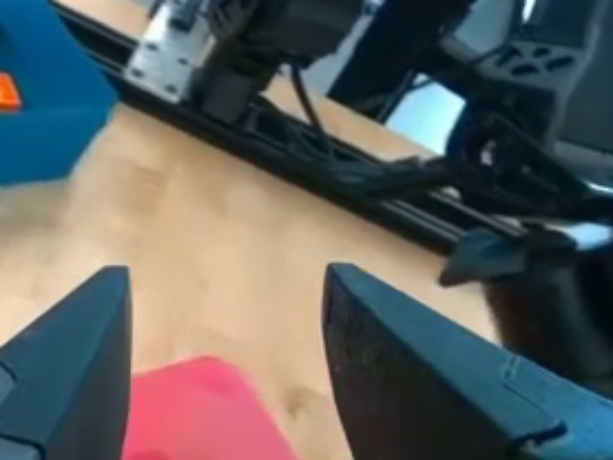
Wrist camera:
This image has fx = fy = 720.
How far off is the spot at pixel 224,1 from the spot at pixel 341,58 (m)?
0.381 metres
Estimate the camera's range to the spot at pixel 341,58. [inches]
36.0 inches
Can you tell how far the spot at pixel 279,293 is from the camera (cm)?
50.2 centimetres
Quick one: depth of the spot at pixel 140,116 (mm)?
563 millimetres
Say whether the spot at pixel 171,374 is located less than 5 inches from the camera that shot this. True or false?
false
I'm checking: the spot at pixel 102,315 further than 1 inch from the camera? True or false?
true
